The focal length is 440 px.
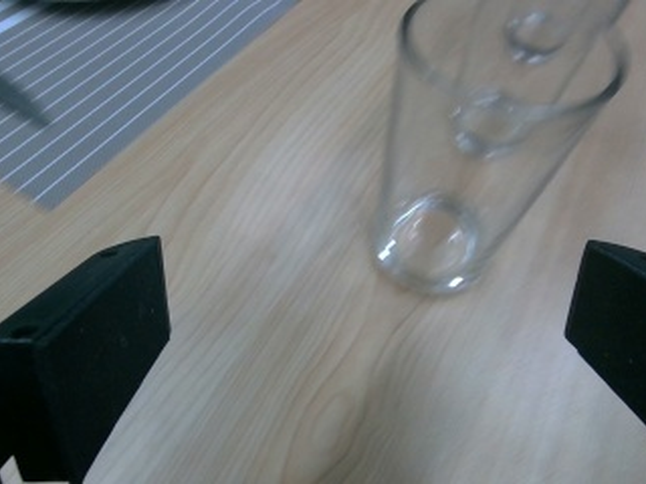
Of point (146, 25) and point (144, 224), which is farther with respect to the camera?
point (146, 25)

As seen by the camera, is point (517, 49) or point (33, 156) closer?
point (517, 49)

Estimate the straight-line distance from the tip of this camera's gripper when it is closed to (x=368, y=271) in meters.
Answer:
0.10

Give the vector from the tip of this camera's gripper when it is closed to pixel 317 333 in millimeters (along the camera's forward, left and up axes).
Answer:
(79, 13, -33)

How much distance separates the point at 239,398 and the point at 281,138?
14.5 cm

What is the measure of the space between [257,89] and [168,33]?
0.09 meters

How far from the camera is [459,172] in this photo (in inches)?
5.55

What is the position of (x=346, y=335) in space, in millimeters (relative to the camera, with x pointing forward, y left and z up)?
(192, -10, -41)

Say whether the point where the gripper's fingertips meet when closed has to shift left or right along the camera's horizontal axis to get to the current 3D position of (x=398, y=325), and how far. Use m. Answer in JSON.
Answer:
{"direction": "right", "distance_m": 0.023}

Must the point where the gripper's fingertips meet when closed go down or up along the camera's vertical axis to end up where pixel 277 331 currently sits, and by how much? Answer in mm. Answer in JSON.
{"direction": "down", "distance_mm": 32}

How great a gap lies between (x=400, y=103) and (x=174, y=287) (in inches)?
5.13

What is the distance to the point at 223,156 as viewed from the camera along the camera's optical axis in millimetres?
246

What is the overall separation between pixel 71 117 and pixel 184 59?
81 mm

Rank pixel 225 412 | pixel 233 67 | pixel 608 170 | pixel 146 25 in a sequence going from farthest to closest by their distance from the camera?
pixel 146 25
pixel 233 67
pixel 608 170
pixel 225 412

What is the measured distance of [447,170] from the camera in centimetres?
14.3

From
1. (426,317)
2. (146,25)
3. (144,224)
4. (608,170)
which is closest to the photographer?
(426,317)

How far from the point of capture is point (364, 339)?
0.19 meters

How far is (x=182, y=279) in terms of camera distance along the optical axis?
0.675ft

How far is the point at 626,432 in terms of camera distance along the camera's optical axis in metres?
0.17

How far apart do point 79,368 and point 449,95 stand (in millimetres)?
111

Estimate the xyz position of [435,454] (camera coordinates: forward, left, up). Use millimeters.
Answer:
(167, -43, -82)

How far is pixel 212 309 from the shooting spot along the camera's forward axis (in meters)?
0.20

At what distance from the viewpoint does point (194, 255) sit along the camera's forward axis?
21.3 cm

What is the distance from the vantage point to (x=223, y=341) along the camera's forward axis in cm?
19.0

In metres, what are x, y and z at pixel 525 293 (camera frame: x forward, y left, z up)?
(0.203, -0.095, -0.024)

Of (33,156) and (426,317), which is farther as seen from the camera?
(33,156)

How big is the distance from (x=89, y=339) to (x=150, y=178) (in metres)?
0.19
